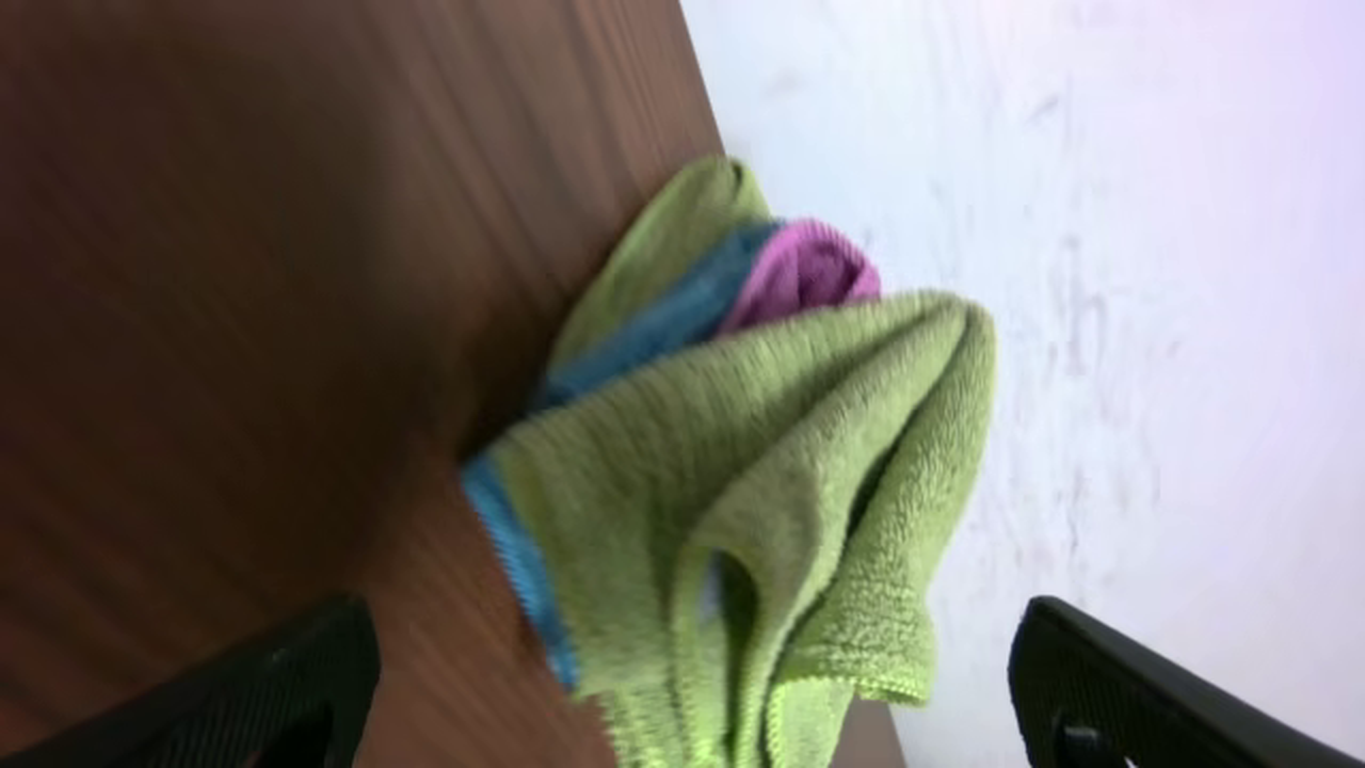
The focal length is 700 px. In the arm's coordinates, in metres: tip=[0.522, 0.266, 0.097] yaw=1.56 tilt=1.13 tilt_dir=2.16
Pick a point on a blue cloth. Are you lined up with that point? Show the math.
Blue cloth: at (675, 323)
Spot straight below the gripper: (244, 555)
Gap right in the picture ≈ 0.082 m
Gap up in the picture ≈ 0.060 m
Picture right, in the arm's axes = (cos(yaw), sin(yaw)) = (cos(1.56), sin(1.56)) = (0.011, 1.000)
Picture up, in the arm's axes = (-sin(yaw), cos(yaw)) = (-1.000, 0.011)
Move = gap right × picture right + gap up × picture up = 0.082 × (0.011, 1.000) + 0.060 × (-1.000, 0.011) = (-0.059, 0.083) m
New position = tip + move = (0.522, 0.266) + (-0.059, 0.083) = (0.463, 0.349) m
Distance to move = √((-0.059)² + 0.083²) = 0.102 m
Lined up (within 0.02 m)? 0.102 ≥ 0.02, so no
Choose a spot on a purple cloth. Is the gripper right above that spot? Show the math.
Purple cloth: at (813, 274)
Spot straight below the gripper: (244, 555)
Gap right in the picture ≈ 0.123 m
Gap up in the picture ≈ 0.079 m
Picture right, in the arm's axes = (cos(yaw), sin(yaw)) = (cos(1.56), sin(1.56)) = (0.011, 1.000)
Picture up, in the arm's axes = (-sin(yaw), cos(yaw)) = (-1.000, 0.011)
Move = gap right × picture right + gap up × picture up = 0.123 × (0.011, 1.000) + 0.079 × (-1.000, 0.011) = (-0.078, 0.124) m
New position = tip + move = (0.522, 0.266) + (-0.078, 0.124) = (0.444, 0.390) m
Distance to move = √((-0.078)² + 0.124²) = 0.146 m
Lined up (within 0.02 m)? 0.146 ≥ 0.02, so no
